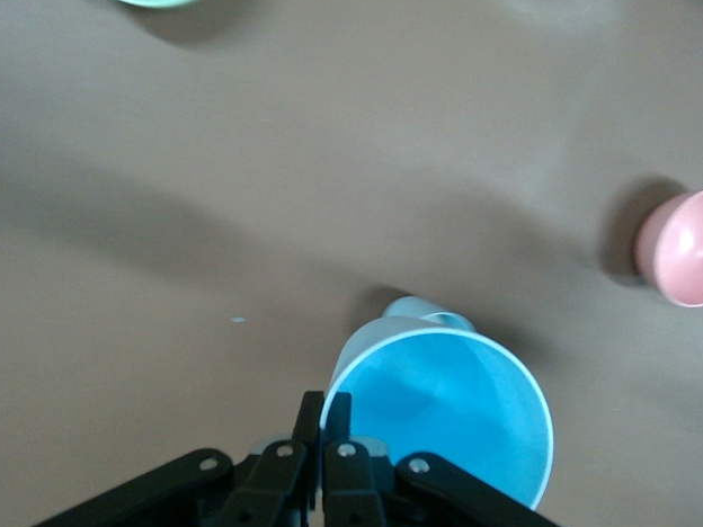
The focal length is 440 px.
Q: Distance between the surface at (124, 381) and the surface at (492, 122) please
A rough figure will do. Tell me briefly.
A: ~450 mm
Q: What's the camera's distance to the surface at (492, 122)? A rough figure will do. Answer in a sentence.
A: It's about 442 mm away.
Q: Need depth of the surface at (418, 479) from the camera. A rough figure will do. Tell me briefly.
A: 104 mm or so.
